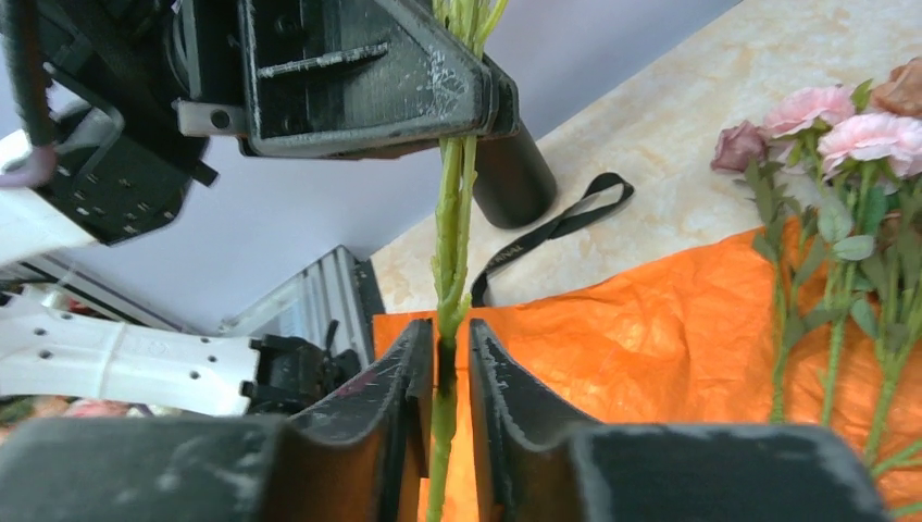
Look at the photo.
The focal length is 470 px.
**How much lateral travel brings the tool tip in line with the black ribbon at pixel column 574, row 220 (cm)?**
13.7 centimeters right.

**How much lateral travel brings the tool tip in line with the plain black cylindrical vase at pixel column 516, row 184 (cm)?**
6.8 centimeters right.

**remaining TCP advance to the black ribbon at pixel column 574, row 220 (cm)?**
31.1 centimeters.

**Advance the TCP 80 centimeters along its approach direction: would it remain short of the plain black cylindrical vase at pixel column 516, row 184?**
No.

